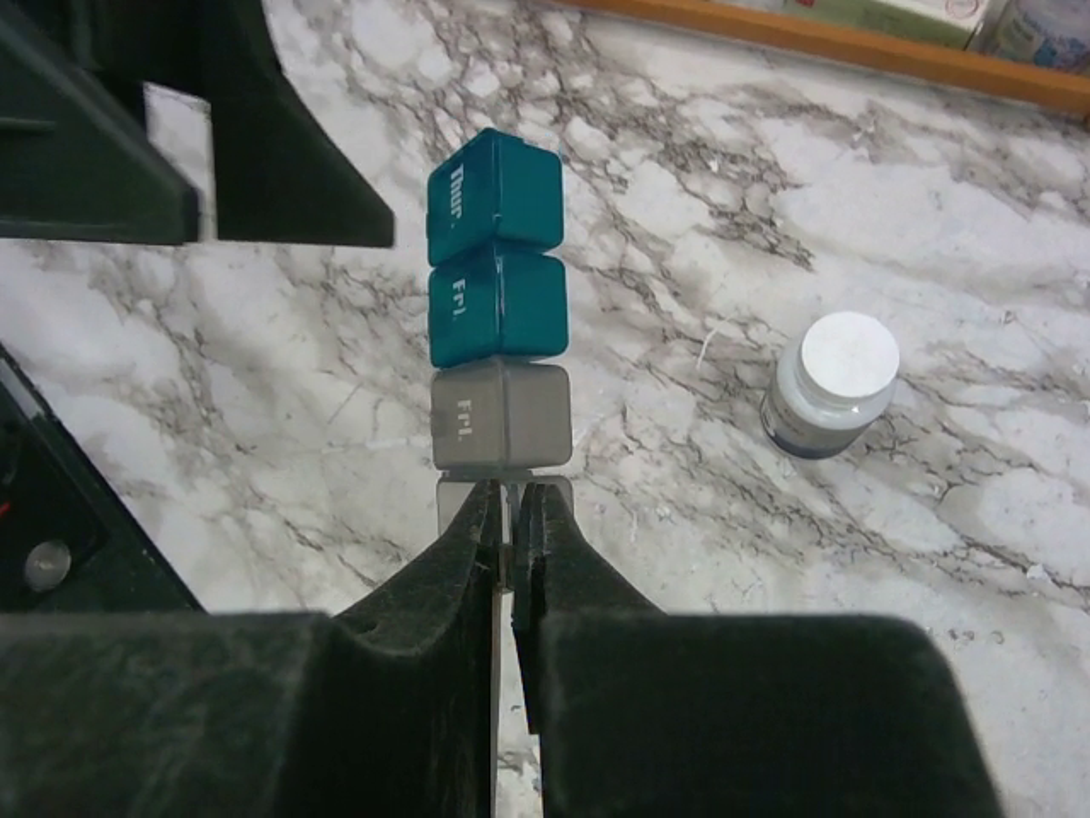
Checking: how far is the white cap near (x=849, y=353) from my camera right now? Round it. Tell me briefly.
It's about 0.27 m away.

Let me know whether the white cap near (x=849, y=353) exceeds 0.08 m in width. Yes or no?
no

